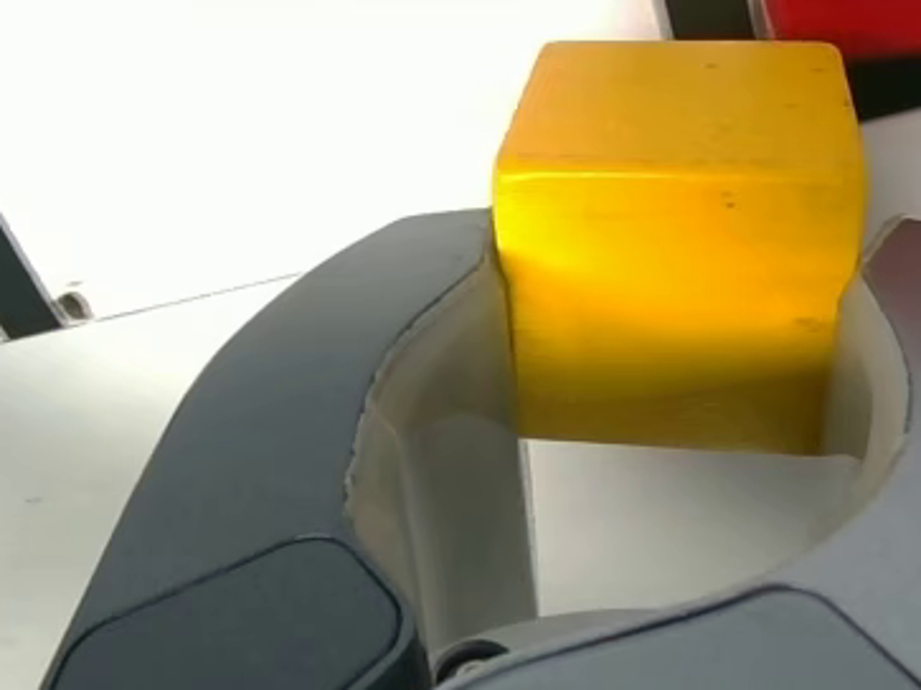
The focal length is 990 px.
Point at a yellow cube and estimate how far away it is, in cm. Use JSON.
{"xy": [681, 234], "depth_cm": 10.5}
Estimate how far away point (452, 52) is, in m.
0.21
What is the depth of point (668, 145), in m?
0.11
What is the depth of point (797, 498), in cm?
25.4
